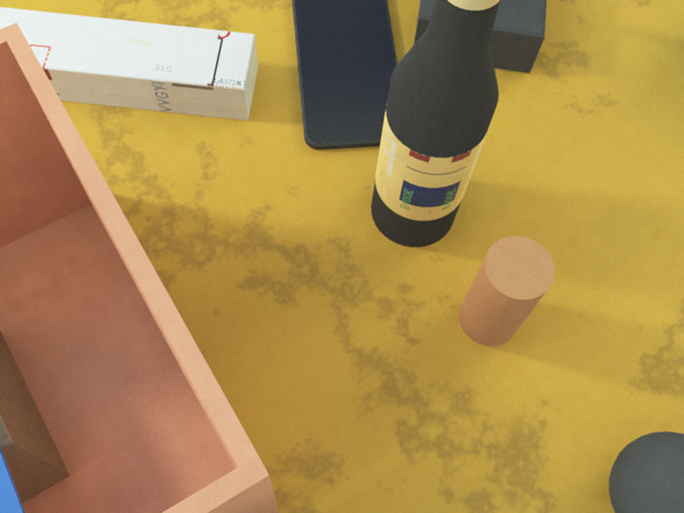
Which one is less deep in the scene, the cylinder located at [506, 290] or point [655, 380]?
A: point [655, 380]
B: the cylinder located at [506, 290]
B

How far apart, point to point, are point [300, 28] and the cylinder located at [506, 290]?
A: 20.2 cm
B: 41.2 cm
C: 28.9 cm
C

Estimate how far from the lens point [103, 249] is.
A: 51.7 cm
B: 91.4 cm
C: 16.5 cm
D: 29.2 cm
A

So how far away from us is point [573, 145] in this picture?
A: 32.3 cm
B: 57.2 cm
B

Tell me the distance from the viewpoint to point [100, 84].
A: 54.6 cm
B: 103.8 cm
A

